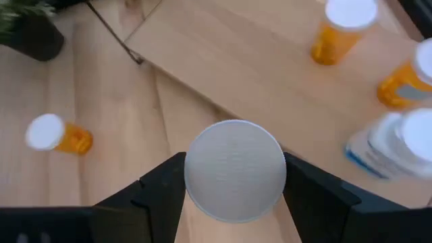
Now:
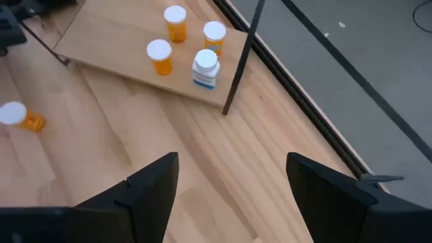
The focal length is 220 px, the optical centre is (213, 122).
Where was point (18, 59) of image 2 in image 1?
[88, 46]
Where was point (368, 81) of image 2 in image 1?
out of view
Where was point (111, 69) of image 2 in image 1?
[198, 89]
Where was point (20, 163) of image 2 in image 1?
[49, 194]
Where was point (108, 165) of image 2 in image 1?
out of view
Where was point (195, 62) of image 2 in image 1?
[389, 134]
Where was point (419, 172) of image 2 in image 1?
out of view
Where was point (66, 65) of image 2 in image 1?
[139, 64]
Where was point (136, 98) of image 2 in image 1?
hidden
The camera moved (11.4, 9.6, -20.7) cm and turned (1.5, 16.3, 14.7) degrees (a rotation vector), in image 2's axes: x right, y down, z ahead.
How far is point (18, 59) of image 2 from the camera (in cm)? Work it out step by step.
Same point in image 1: (88, 46)
Lens distortion: small
Corrected for the turn = (88, 46) rotated by (-1.5, -16.3, -14.7) degrees = (-33, 85)
Shift in x = -33 - 18 = -51 px
Pixels from centre = -33 - 213 = -246 px
Depth = (focal length · move right - pixels from centre · move ahead) / shift = (220 · 11.4 - (-246) · (-20.7)) / (-51) = (2508 - 5092.2) / (-51) = -2584.2 / (-51) = 50.7 cm
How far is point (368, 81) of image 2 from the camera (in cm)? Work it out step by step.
Same point in image 1: out of view, so can't triangulate
Depth by eye ≈ 156.6 cm
